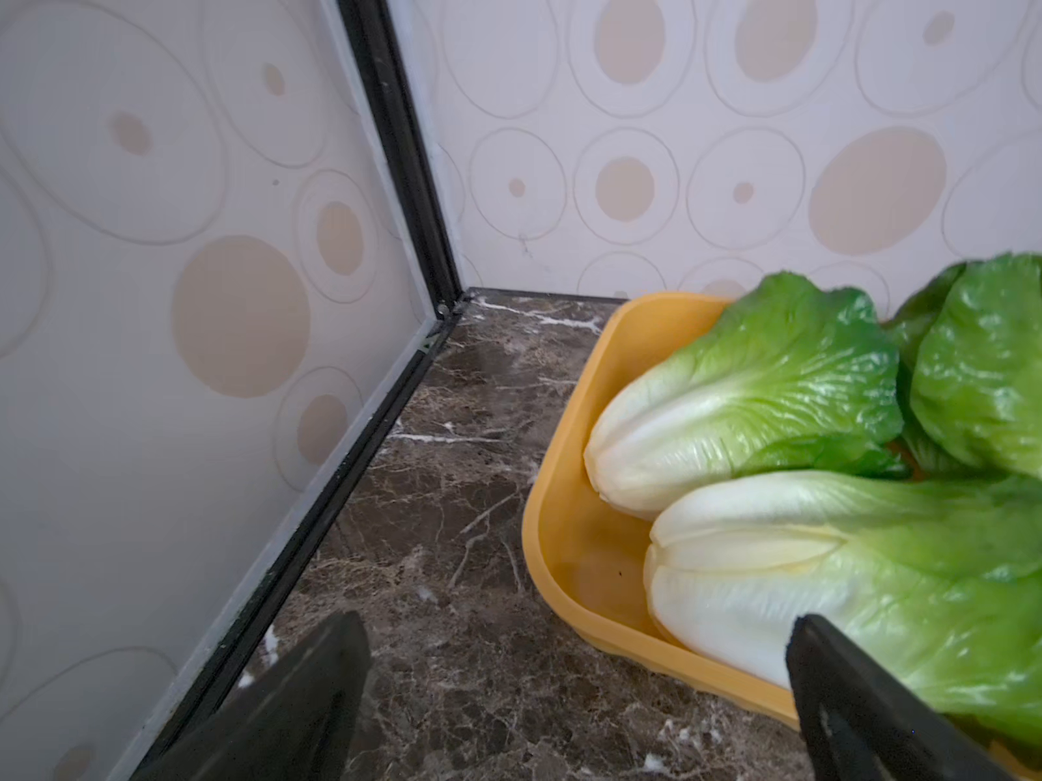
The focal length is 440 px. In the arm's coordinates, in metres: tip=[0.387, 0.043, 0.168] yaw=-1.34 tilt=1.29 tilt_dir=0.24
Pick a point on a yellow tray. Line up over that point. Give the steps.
Yellow tray: pixel (586, 543)
Spot straight below the gripper: (590, 774)
Error right in the image: about 0.002 m
Error up in the image: about 0.107 m
Image right, in the arm's axes = (cos(yaw), sin(yaw)) = (cos(-1.34), sin(-1.34)) = (0.229, -0.973)
Image up, in the arm's axes = (-sin(yaw), cos(yaw)) = (0.973, 0.229)
Move = error right * image right + error up * image up = 0.002 * (0.229, -0.973) + 0.107 * (0.973, 0.229) = (0.105, 0.023) m
Target = tip + move = (0.387, 0.043) + (0.105, 0.023) = (0.492, 0.066) m
Length of the move = sqrt(0.105^2 + 0.023^2) = 0.107 m
Lined up to begin with (within 0.02 m)? 0.107 >= 0.02, so no
